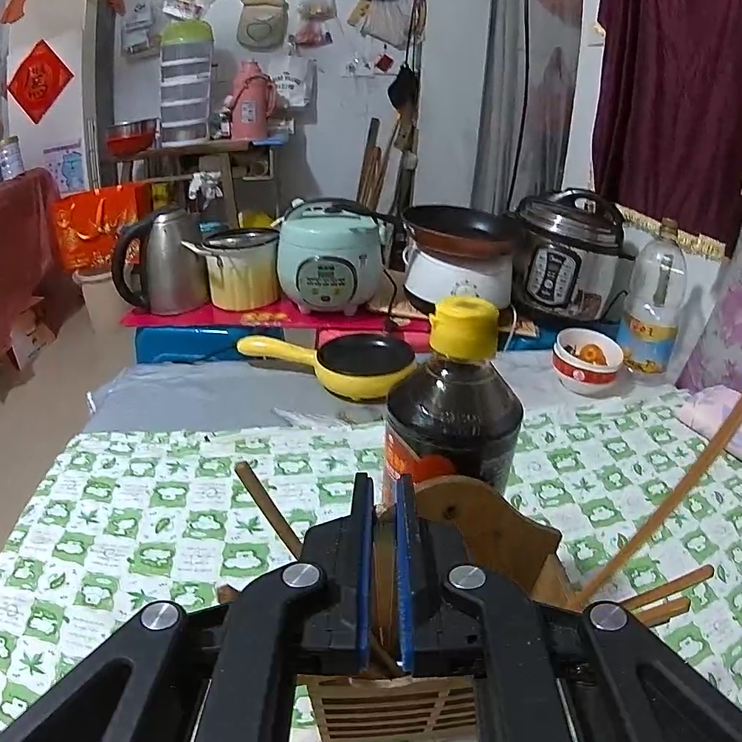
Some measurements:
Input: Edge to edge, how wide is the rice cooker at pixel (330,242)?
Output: about 20.5 centimeters
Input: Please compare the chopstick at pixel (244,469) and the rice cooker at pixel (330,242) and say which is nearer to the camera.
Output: the chopstick
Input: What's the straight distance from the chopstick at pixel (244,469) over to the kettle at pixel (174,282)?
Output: about 81.1 centimeters
